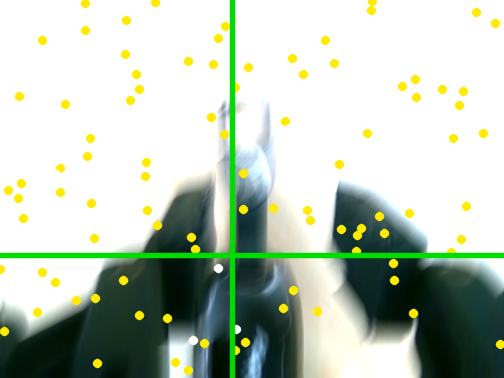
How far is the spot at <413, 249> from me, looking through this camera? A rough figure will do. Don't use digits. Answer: seventy-two millimetres
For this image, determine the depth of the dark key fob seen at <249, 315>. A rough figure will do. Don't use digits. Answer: one hundred twenty-six millimetres
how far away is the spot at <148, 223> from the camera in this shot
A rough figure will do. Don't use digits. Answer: one hundred forty-two millimetres
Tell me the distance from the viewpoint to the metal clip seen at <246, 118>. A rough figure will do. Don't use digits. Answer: one hundred forty-two millimetres
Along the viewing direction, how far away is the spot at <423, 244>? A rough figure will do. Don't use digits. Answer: seventy-two millimetres
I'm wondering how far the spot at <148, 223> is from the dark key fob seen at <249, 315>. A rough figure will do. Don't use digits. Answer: fifty-six millimetres
